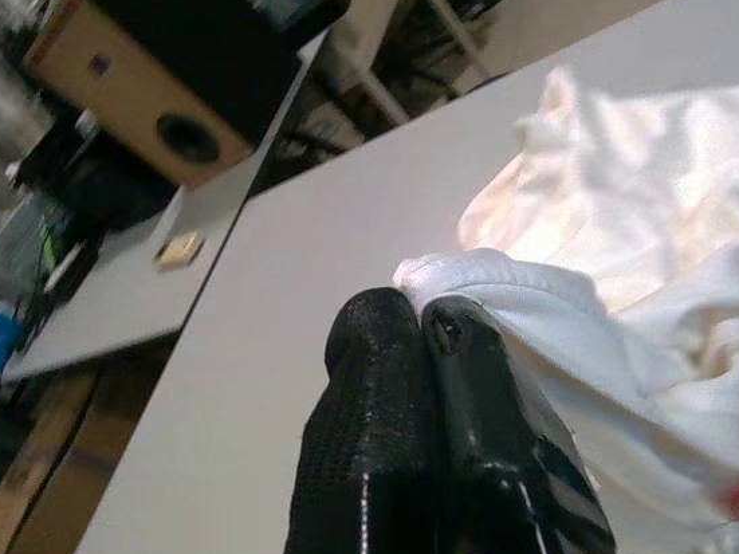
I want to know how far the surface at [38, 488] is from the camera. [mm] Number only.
1044
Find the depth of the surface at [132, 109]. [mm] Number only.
860
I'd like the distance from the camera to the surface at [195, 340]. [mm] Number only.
642
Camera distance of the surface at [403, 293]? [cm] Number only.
9.7
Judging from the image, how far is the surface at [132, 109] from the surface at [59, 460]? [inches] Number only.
28.1
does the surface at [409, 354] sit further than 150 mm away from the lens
No
